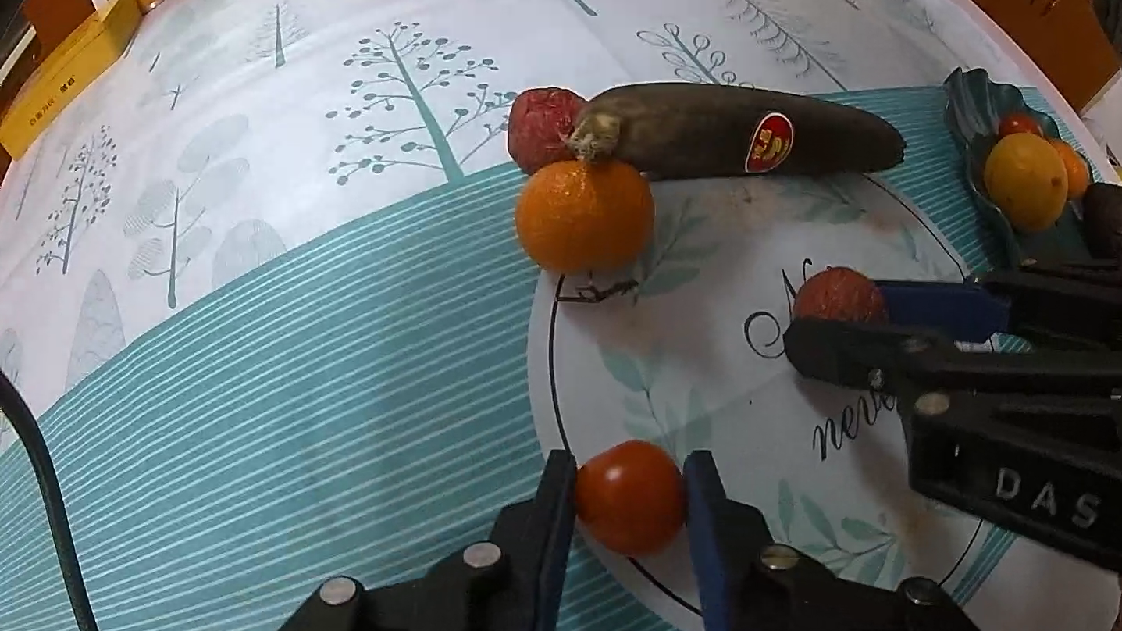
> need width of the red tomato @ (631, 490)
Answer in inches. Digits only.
1.0
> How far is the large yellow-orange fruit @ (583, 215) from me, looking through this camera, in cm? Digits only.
12.0
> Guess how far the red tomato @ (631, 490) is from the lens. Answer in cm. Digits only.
10.9
